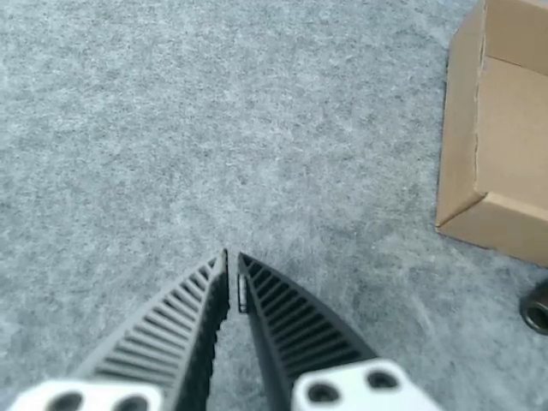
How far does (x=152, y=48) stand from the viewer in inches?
9.71

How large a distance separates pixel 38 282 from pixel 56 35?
159 mm

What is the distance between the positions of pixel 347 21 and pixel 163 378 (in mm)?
274

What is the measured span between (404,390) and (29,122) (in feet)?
0.76

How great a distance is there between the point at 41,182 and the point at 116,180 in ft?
0.12

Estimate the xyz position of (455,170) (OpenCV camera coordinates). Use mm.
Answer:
(98, -21, 207)

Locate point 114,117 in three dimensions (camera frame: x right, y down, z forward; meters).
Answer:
(-0.091, -0.053, 0.223)

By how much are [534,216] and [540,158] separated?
0.335 ft

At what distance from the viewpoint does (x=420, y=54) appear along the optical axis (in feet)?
0.90

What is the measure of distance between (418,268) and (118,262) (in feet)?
0.50

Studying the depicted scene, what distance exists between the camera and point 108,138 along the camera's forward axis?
0.711 ft

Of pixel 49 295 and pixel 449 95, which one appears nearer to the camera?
pixel 49 295

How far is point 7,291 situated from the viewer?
0.18 meters

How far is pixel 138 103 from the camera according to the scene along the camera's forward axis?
22.9 cm

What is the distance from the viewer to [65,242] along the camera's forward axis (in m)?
0.19

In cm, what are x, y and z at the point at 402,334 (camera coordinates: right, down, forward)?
(6.3, 6.1, 18.9)

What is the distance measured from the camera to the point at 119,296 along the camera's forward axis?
18.2cm

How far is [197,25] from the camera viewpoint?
26.1 cm

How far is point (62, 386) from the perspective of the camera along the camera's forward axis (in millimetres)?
71
